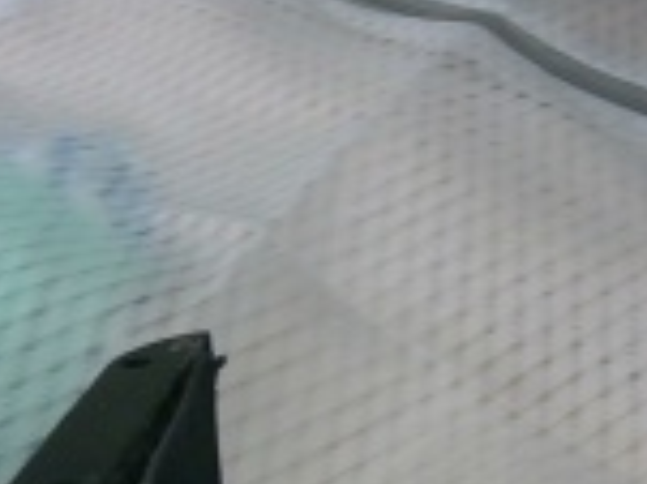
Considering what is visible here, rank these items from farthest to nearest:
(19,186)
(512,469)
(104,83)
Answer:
(104,83) > (19,186) > (512,469)

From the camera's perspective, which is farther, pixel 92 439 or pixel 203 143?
pixel 203 143

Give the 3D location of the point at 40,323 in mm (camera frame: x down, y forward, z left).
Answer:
(17, 192, 57)

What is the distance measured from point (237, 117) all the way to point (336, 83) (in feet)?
0.098

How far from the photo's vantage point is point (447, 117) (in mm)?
253

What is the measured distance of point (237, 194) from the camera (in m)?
0.235

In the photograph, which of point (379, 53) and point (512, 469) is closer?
point (512, 469)

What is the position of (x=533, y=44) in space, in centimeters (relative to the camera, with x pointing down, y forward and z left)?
(-5.7, 27.0, -6.1)

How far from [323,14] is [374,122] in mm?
51

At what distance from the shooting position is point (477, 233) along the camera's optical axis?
22.4 cm

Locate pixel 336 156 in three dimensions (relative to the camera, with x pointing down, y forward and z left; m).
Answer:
(-0.022, 0.245, -0.004)

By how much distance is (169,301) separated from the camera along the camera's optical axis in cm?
20.7

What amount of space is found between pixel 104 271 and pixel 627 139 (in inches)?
5.43

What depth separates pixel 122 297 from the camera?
0.202 metres

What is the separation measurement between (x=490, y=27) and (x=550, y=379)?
12.5 centimetres

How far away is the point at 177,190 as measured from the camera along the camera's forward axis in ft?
0.774

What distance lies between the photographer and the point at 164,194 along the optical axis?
0.770 ft

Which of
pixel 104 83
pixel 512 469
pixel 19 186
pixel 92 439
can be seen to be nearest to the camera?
pixel 92 439

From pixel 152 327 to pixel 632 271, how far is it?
0.110 metres

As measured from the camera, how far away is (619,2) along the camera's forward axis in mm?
285

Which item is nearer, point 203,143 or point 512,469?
point 512,469

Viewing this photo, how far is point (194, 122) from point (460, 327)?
3.82 inches

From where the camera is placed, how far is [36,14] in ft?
0.966
